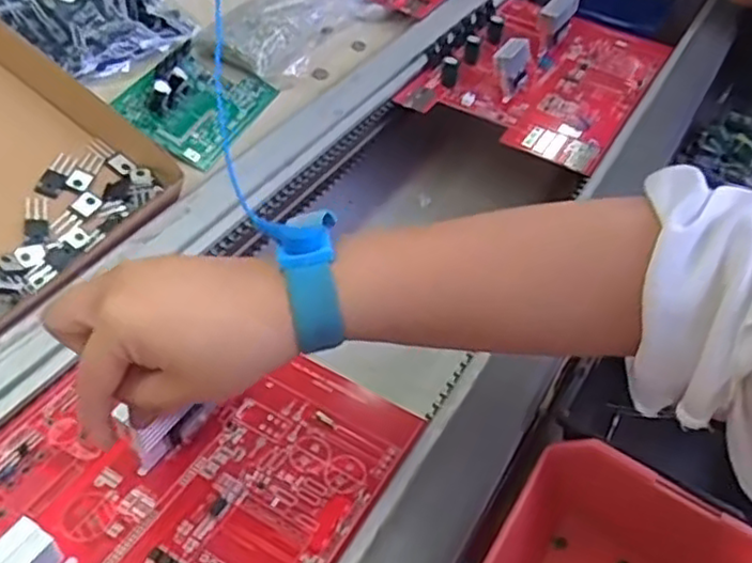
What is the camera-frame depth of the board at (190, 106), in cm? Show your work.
Opposite edges: (257, 77), (179, 161)
Real size parallel to the image plane: about 9.9 cm
Size in pixels = sqrt((257 - 179)^2 + (161 - 77)^2) = 115 px
Focal length: about 740 px
Depth = focal length * real size / size in pixels = 740 * 9.9 / 115 = 63.7 cm
